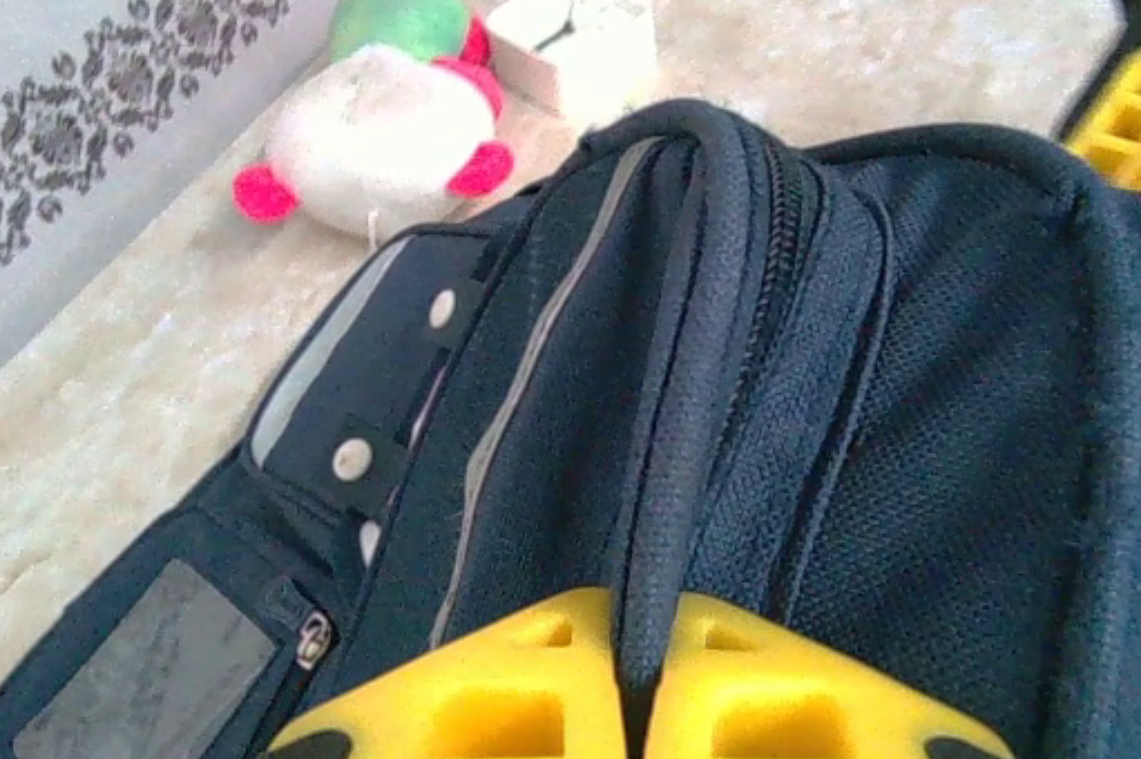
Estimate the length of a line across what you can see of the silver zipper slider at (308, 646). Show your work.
Real span ≈ 1.8 cm
Edges: (297, 664), (328, 618)
Span in the image = √((328 - 297)² + (664 - 618)²) = 55 px
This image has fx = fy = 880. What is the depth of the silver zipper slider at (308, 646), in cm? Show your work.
Distance from the camera = focal length × real span / span in the image = 880 × 1.8 / 55 = 28.8 cm
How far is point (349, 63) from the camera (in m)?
0.486
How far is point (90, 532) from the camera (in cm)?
40.9
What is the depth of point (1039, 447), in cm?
10.3
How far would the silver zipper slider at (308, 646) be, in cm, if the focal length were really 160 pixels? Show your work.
Distance from the camera = focal length × real span / span in the image = 160 × 1.8 / 55 = 5.2 cm
